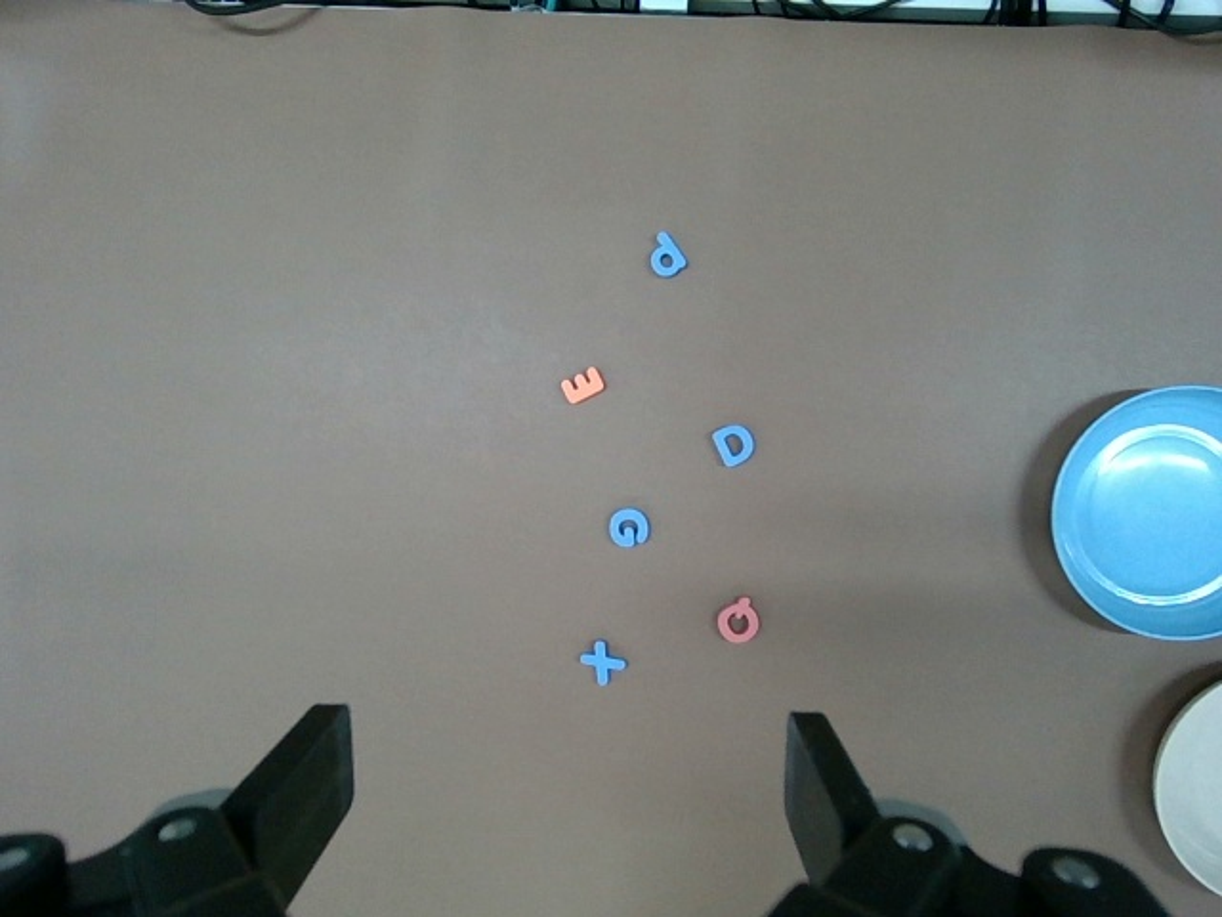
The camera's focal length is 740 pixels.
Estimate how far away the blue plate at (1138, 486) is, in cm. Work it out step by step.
True size ≈ 18.6 cm
Edges: (1137, 396), (1137, 633)
Apparent size = 633 - 396 = 237 px
Depth = focal length × true size / apparent size = 740 × 18.6 / 237 = 58.1 cm
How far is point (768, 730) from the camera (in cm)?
62.1
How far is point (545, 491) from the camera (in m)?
0.624
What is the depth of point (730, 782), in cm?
62.5
